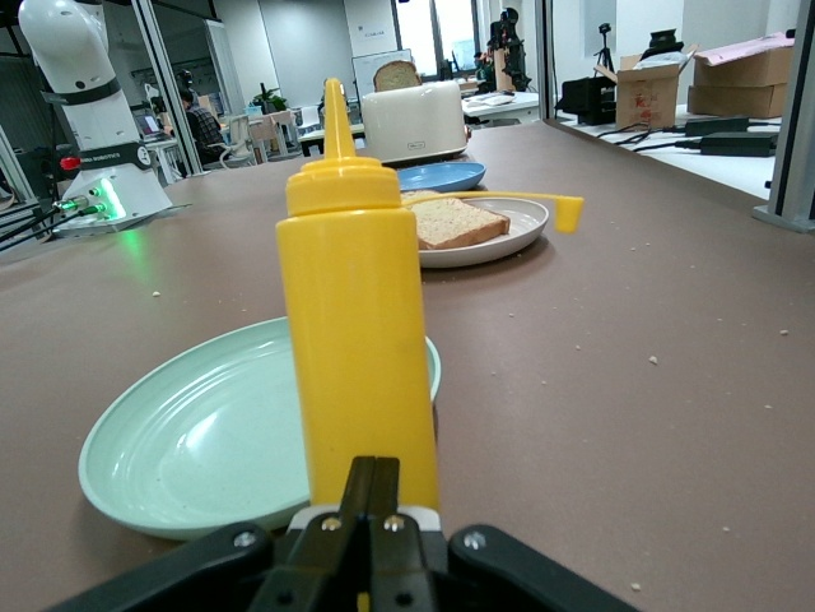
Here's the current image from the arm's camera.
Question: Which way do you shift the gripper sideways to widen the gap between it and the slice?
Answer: left

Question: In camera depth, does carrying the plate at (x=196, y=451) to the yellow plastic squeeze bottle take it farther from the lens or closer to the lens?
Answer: closer

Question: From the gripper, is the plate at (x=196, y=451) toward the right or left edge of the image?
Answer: left

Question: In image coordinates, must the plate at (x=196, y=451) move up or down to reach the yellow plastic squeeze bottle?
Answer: up

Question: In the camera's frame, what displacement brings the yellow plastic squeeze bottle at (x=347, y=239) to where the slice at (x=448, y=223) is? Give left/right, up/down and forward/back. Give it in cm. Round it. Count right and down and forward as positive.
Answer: 6, -7, 41

